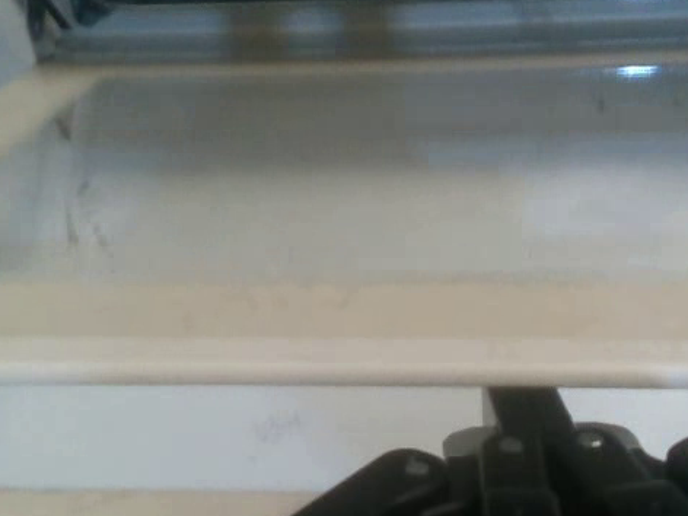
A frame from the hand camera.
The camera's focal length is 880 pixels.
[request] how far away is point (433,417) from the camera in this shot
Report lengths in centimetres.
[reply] 36.4 cm
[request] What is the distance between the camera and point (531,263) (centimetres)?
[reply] 37.6 cm
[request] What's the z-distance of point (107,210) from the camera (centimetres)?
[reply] 40.1 cm
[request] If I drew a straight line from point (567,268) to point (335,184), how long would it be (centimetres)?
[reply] 10.8 cm
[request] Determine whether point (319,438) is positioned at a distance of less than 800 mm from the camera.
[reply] Yes
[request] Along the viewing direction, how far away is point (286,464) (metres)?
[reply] 0.362 m
